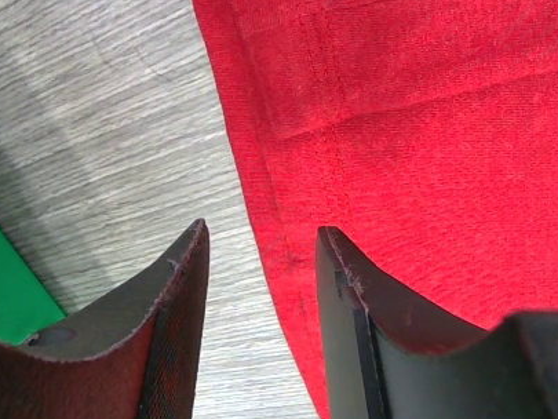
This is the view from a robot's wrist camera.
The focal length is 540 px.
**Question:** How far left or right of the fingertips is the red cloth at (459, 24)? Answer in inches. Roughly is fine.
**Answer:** 2 in right

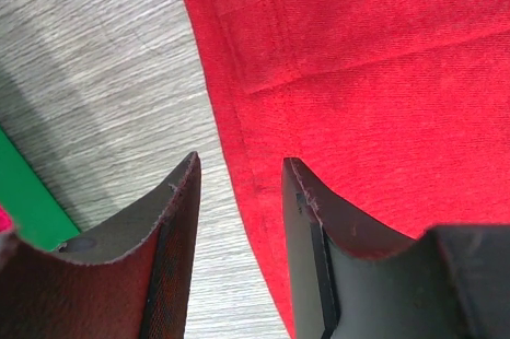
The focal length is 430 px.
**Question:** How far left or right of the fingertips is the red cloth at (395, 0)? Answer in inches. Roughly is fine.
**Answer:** 2 in right

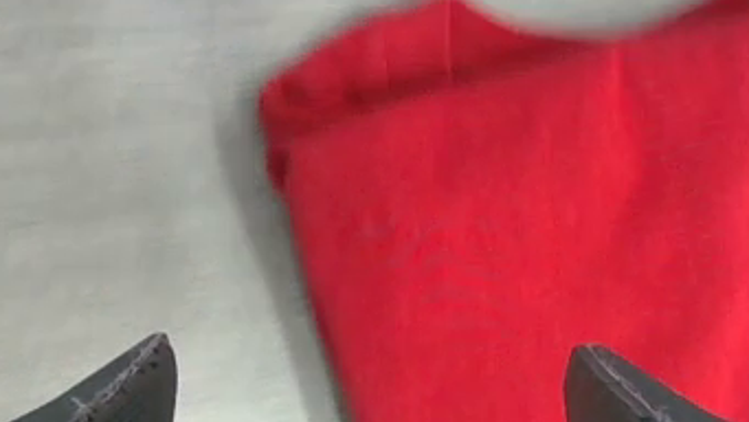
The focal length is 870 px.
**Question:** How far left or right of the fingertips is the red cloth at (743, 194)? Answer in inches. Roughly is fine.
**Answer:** 5 in right

